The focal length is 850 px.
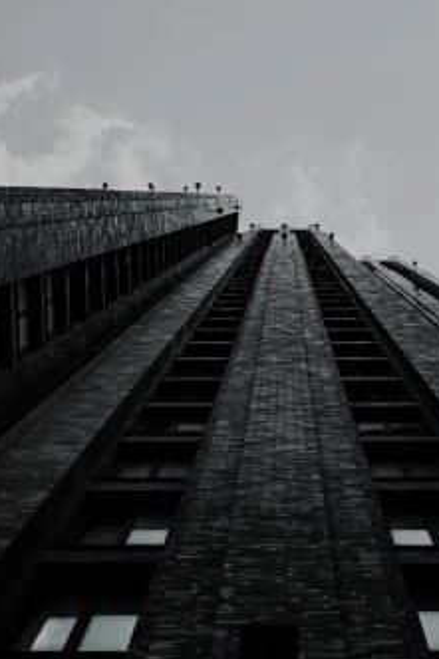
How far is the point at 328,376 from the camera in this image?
2632 centimetres

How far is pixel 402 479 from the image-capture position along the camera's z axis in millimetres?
18949

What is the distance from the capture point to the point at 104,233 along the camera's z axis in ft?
102

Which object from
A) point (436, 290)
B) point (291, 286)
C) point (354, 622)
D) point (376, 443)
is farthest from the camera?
point (436, 290)

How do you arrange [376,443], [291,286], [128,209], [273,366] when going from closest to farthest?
[376,443], [273,366], [128,209], [291,286]

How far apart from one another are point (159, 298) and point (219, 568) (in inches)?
1253

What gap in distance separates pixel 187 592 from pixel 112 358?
16.0 meters

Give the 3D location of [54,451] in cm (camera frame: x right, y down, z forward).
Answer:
(-351, 261, 1832)

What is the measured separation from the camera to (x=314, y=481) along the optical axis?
16.5 meters

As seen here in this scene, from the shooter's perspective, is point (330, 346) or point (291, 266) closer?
point (330, 346)

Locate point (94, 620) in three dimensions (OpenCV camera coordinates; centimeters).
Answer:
(-197, 457, 1326)

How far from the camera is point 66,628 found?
1313 cm

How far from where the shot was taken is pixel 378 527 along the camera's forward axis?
1478 cm

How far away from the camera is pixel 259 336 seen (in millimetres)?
33509

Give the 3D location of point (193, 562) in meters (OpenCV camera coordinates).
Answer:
(-0.42, 3.73, 13.44)

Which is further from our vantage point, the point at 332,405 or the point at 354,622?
the point at 332,405

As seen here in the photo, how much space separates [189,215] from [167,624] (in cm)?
4760

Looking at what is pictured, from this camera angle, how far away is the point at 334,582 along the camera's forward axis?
1256 cm

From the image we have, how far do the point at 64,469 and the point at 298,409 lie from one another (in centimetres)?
720

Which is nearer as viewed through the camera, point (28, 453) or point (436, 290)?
point (28, 453)

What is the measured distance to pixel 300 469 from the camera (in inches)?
680

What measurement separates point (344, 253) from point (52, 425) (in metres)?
62.5

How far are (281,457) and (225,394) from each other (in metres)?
6.24
